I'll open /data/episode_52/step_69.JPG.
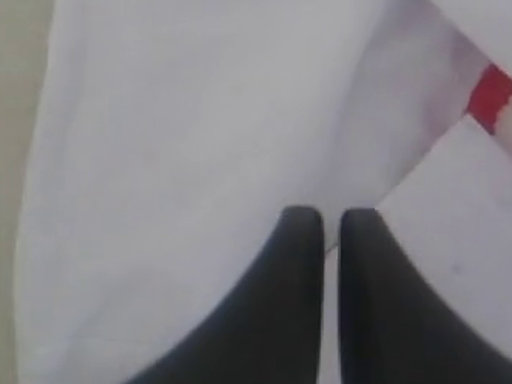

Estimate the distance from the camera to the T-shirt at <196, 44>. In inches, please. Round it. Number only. 10
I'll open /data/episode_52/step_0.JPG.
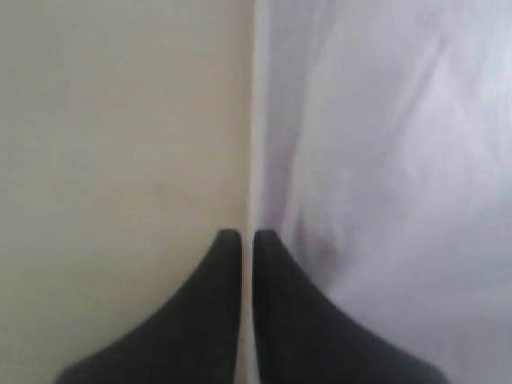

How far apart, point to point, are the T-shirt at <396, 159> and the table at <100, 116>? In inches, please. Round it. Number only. 4
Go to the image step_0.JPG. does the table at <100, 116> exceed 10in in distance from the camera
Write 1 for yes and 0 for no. 0
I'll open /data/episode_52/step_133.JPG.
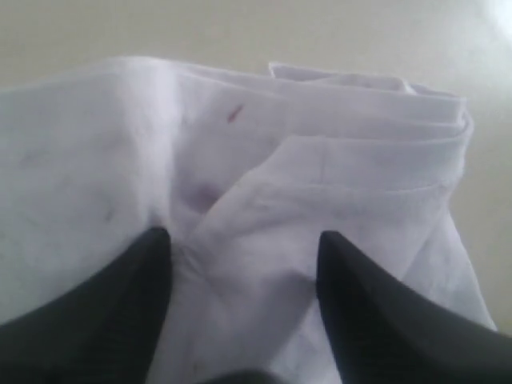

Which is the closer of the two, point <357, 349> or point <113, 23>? point <357, 349>
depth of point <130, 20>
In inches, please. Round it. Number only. 6
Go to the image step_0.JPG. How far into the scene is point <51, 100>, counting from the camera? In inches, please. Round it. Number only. 5
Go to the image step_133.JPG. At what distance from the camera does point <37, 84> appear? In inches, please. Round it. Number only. 5
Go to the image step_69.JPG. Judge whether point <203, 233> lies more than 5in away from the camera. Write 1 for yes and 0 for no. 1
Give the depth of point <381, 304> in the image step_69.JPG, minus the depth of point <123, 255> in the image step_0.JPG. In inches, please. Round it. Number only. -2
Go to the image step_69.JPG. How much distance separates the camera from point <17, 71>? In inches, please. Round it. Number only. 10
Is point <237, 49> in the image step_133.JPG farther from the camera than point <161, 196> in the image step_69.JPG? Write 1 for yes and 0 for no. 0
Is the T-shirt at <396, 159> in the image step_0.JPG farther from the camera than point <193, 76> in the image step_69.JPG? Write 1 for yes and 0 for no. 0
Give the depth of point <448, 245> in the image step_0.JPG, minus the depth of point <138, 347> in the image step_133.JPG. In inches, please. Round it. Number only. 2
